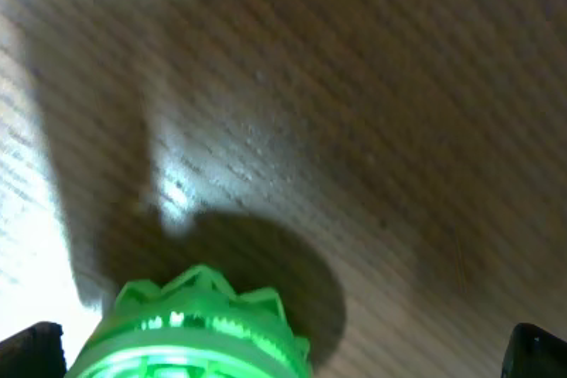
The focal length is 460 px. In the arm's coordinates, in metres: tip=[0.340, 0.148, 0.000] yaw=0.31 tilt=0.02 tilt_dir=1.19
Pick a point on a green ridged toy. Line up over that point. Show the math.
Green ridged toy: at (191, 371)
Spot straight below the gripper: (272, 348)
Error right in the image: about -0.015 m
Error up in the image: about 0.006 m (measured in the arm's xy plane; from this camera angle, the point appears below the landing spot)
Image right, in the arm's axes = (cos(yaw), sin(yaw)) = (cos(0.31), sin(0.31)) = (0.952, 0.305)
Image up, in the arm's axes = (-sin(yaw), cos(yaw)) = (-0.305, 0.952)
Move = error right * image right + error up * image up = -0.015 * (0.952, 0.305) + 0.006 * (-0.305, 0.952) = (-0.016, 0.001) m
Target = tip + move = (0.340, 0.148) + (-0.016, 0.001) = (0.324, 0.149) m
Distance to move = sqrt((-0.016)^2 + 0.001^2) = 0.016 m
Already lined up (within 0.02 m)? 0.016 < 0.02, so yes
